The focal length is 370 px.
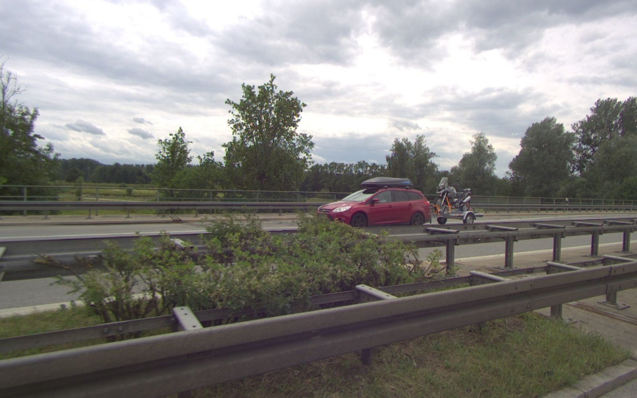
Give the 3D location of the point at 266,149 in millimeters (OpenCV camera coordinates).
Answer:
(-4823, -4398, 34591)

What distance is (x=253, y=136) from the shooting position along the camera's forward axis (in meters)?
33.1

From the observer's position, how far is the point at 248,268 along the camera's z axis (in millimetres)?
2802

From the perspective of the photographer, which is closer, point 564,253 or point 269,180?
point 564,253

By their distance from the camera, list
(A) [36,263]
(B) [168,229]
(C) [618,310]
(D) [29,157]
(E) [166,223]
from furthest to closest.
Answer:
1. (D) [29,157]
2. (E) [166,223]
3. (B) [168,229]
4. (C) [618,310]
5. (A) [36,263]

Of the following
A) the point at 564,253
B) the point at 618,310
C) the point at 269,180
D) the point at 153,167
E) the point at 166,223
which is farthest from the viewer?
the point at 153,167

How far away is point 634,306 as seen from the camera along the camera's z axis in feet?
15.9

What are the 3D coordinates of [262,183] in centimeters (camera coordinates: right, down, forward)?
(-515, -133, 3456)

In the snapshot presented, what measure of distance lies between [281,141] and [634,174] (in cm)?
8189

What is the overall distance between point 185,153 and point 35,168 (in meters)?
22.1

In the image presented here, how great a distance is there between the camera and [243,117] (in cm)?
3658

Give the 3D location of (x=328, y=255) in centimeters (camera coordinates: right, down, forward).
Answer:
(9, 47, 329)

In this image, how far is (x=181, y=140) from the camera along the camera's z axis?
50796 mm

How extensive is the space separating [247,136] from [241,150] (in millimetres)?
1416

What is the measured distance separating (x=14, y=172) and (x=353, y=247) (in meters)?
34.0

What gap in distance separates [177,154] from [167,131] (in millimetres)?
3162

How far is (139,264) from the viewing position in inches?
111

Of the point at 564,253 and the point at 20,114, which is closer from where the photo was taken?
the point at 564,253

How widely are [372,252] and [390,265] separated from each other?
0.74 ft

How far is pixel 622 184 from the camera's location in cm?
7820

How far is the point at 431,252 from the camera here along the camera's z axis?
146 inches

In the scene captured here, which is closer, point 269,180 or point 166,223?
point 166,223

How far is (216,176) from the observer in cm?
3528
